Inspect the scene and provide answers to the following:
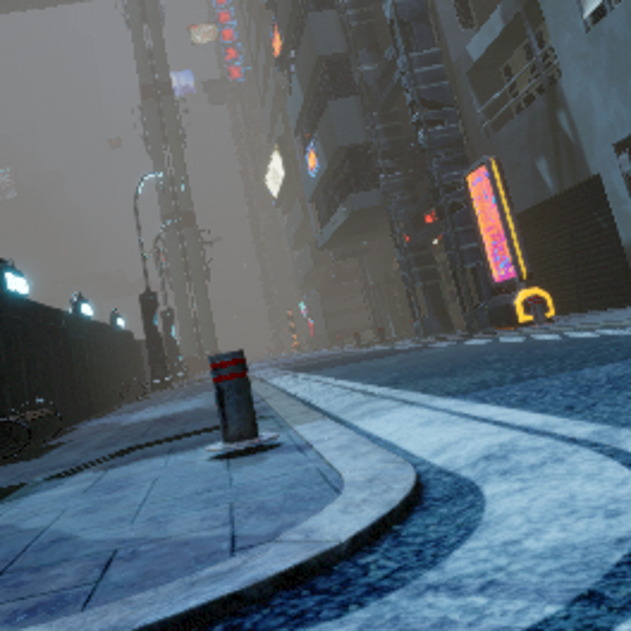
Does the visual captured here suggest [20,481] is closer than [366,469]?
No

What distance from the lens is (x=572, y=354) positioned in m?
7.43

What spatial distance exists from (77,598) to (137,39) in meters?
51.5

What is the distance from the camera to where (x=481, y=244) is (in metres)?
16.9

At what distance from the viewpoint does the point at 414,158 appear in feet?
77.7

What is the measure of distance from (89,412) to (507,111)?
1270 cm

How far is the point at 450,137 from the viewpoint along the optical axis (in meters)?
17.5

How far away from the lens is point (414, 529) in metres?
2.53

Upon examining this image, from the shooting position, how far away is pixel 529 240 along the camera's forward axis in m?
18.8

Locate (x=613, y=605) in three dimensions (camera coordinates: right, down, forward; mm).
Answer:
(540, 508, 1615)

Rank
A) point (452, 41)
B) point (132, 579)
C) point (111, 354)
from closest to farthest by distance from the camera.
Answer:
point (132, 579)
point (111, 354)
point (452, 41)

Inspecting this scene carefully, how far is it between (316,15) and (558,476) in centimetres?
2265

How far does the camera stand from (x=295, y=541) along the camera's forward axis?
8.06 feet

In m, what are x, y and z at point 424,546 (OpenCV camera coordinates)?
(0.29, 0.61, 2.35)

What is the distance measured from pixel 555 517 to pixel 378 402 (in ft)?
13.9

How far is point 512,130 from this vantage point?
17.8 meters

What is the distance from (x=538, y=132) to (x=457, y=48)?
5.09 metres

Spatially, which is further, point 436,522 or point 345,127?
point 345,127

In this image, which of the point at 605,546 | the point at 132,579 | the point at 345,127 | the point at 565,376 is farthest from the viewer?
the point at 345,127

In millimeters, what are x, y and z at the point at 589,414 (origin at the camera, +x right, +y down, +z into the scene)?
(1257, 411, 3862)

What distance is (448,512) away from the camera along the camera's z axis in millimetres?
2672

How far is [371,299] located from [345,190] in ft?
45.7

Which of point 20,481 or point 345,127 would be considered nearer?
point 20,481
